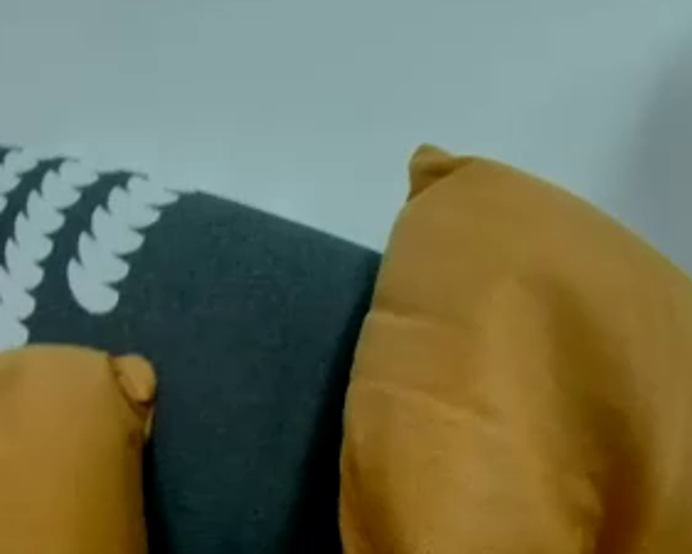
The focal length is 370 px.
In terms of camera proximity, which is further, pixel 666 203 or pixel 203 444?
pixel 666 203

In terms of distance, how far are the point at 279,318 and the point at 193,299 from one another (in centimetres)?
5.2

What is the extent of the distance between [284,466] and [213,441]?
0.043 meters

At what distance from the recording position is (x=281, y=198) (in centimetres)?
29.9

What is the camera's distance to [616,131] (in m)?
0.255

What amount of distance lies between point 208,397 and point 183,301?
0.056 m

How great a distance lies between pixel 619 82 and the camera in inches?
9.98

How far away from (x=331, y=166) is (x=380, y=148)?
0.036m

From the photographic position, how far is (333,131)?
0.955ft

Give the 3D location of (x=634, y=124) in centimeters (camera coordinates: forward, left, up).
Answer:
(25.2, -21.3, 14.6)

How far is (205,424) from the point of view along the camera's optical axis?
211mm

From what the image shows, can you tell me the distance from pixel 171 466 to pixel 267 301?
0.107 m

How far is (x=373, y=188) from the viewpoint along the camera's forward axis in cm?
28.8

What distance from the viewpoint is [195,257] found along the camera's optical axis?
24.3 cm

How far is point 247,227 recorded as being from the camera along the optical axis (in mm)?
255

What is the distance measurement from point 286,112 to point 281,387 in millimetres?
196

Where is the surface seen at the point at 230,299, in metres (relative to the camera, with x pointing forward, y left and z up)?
(0.233, 0.066, -0.011)

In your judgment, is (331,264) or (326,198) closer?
(331,264)

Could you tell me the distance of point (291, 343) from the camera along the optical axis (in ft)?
0.733

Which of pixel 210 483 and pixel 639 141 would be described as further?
pixel 639 141

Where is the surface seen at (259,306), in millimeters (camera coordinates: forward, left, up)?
(231, 49, -16)
